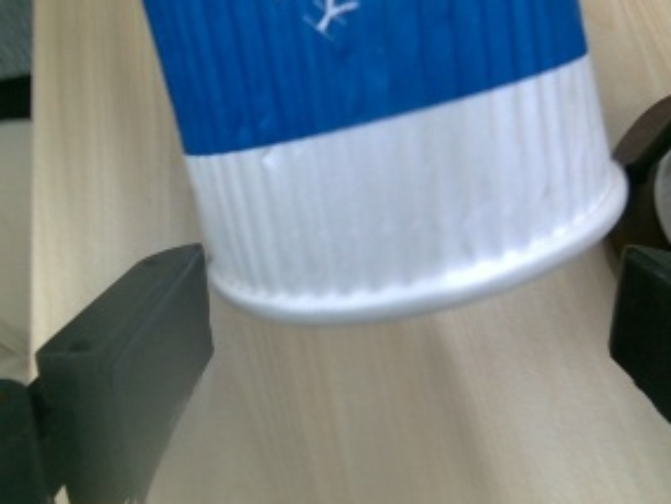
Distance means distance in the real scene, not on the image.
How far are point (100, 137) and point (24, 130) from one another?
0.146 metres

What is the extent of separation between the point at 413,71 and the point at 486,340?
0.438 feet

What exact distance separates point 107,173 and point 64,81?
2.28 inches

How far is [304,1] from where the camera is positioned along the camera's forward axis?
2.38 inches

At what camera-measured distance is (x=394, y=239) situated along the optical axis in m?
0.069

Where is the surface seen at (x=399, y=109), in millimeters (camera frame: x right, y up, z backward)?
(8, 18, -63)

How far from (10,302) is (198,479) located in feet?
0.630

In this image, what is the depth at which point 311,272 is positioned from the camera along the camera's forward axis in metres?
0.073

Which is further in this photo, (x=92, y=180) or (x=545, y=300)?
(x=92, y=180)

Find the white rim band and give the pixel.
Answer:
(396, 220)

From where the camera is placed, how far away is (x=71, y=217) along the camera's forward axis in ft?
0.694

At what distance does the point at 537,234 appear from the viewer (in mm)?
70

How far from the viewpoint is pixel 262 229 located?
7.4 cm

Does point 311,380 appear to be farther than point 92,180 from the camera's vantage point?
No

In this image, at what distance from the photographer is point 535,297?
0.179 meters

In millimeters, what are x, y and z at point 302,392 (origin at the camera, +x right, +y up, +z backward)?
(-11, -48, -179)

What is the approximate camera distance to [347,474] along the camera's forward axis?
0.553ft

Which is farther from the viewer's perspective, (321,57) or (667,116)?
(667,116)
